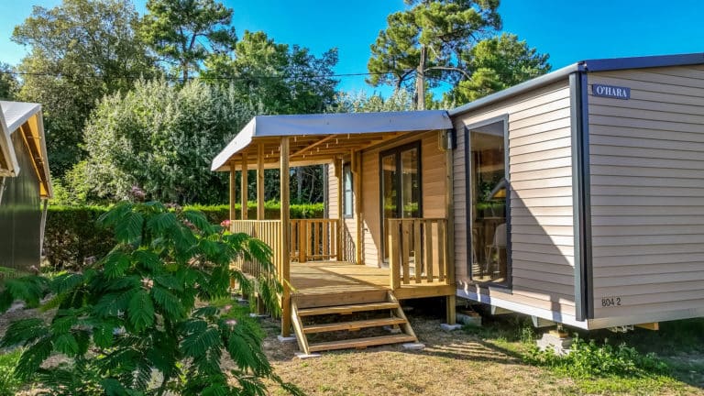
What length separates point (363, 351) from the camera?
522cm

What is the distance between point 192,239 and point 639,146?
4351mm

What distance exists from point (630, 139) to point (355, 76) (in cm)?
1838

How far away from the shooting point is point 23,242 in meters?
8.70

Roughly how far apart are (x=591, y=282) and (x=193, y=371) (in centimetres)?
365

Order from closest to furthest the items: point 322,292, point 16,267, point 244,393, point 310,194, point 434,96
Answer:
point 244,393
point 322,292
point 16,267
point 310,194
point 434,96

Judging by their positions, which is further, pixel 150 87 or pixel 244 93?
pixel 244 93

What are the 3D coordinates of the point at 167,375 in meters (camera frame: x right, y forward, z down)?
(-0.86, 2.31, 0.83)

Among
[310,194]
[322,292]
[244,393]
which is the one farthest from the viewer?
[310,194]

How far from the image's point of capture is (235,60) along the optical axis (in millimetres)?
20828

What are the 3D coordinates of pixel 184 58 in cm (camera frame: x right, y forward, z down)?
(-791, 2344, -661)

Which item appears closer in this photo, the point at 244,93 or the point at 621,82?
the point at 621,82

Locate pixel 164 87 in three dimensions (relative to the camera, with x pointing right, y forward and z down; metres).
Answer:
(-6.02, 15.93, -3.55)

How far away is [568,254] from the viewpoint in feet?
15.3

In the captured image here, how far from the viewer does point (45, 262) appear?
11.5 meters

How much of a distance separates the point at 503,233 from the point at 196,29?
73.5 feet

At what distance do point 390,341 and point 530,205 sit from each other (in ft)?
6.83

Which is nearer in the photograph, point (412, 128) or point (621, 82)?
point (621, 82)

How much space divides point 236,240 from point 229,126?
13.9 metres

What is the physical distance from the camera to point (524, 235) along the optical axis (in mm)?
5262

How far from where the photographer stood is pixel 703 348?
17.4ft

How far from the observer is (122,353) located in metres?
2.24

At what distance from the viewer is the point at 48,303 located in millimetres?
2473
